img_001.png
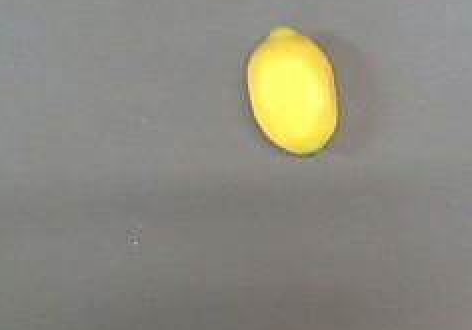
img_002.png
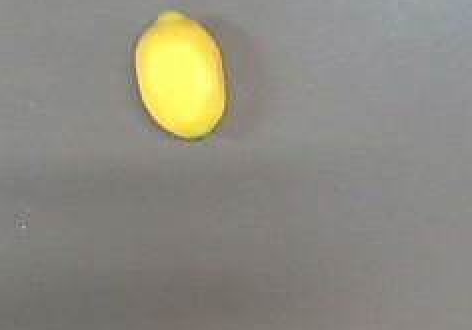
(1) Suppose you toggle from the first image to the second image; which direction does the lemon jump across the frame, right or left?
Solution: Left
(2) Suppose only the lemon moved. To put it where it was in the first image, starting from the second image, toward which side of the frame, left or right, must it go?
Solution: Right
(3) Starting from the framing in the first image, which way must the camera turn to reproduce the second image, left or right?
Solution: Right
